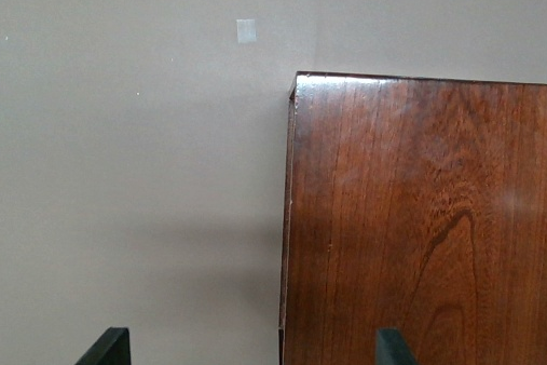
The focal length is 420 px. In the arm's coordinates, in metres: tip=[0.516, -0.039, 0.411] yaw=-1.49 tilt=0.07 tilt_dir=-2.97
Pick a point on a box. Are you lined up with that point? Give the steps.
Box: at (427, 244)
Spot straight below the gripper: (270, 180)
Error right in the image ~ 0.145 m
Error up in the image ~ -0.031 m
Image right, in the arm's axes = (cos(yaw), sin(yaw)) = (cos(-1.49), sin(-1.49)) = (0.081, -0.997)
Image up, in the arm's axes = (-sin(yaw), cos(yaw)) = (0.997, 0.081)
Move = error right * image right + error up * image up = 0.145 * (0.081, -0.997) + (-0.031) * (0.997, 0.081) = (-0.019, -0.147) m
Goal = tip + move = (0.516, -0.039) + (-0.019, -0.147) = (0.497, -0.186) m
Length of the move = sqrt((-0.019)**2 + (-0.147)**2) = 0.148 m
Lined up (within 0.02 m)? 0.148 >= 0.02, so no
